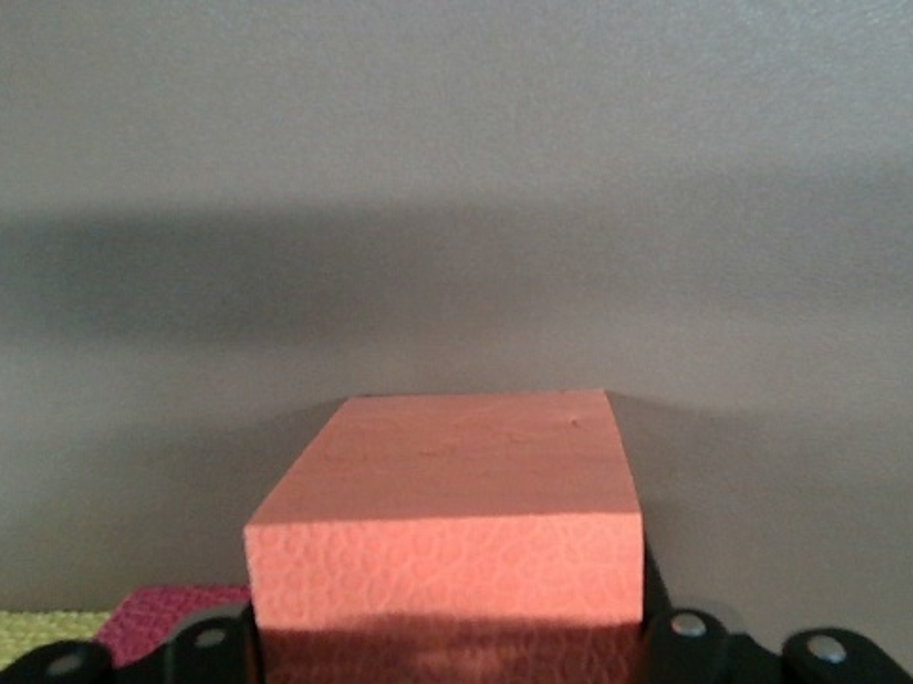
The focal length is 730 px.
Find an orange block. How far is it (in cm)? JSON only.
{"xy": [447, 550], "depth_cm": 10.5}
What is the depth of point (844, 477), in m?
0.17
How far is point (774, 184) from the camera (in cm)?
15.3
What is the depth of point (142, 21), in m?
0.15
